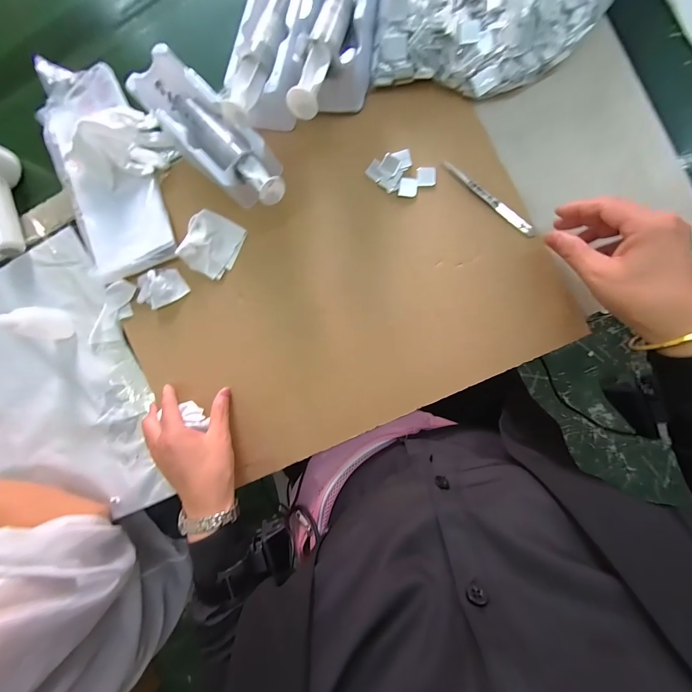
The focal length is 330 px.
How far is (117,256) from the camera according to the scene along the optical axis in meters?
0.42

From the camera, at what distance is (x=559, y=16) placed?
1.086 feet

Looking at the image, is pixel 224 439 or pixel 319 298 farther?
pixel 319 298

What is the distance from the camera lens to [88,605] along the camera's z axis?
384mm

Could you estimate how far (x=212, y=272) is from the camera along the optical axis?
1.372 ft

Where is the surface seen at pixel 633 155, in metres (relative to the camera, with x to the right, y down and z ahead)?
(0.310, -0.206, 0.354)

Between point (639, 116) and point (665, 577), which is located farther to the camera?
point (639, 116)

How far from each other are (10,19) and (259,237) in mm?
605

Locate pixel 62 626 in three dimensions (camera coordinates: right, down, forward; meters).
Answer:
(-0.319, 0.316, 0.369)

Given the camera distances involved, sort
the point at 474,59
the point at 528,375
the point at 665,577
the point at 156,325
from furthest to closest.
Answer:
the point at 528,375 > the point at 156,325 > the point at 474,59 > the point at 665,577

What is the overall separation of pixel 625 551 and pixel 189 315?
0.46 meters

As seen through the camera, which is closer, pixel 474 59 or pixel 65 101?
pixel 474 59

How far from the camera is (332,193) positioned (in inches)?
15.62

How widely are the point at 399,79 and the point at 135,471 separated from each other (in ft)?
1.95

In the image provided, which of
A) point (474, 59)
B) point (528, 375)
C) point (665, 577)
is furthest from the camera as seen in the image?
point (528, 375)

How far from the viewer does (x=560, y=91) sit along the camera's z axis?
0.35m

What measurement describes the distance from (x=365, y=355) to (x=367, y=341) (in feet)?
0.06

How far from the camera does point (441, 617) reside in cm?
17.7

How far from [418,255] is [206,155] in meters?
0.27

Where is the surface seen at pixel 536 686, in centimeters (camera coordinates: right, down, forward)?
(8.1, 14.5, 14.0)

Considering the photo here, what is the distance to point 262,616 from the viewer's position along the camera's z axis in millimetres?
213

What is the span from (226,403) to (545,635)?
0.35 meters

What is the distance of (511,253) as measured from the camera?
36.2 centimetres
